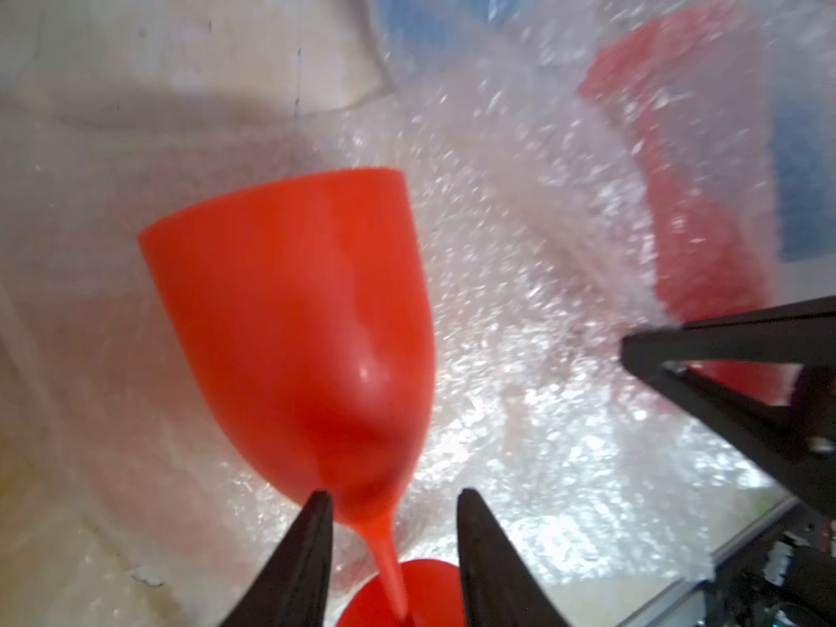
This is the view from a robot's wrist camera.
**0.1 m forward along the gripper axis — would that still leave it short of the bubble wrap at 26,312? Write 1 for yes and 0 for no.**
0

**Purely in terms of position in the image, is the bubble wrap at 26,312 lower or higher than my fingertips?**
The bubble wrap at 26,312 is higher in the image.

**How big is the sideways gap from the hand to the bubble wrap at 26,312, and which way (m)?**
About 0.129 m left, I think.

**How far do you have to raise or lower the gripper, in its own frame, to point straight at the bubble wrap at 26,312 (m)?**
Shift 0.032 m up.

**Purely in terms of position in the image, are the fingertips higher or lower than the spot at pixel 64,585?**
The fingertips are higher in the image.

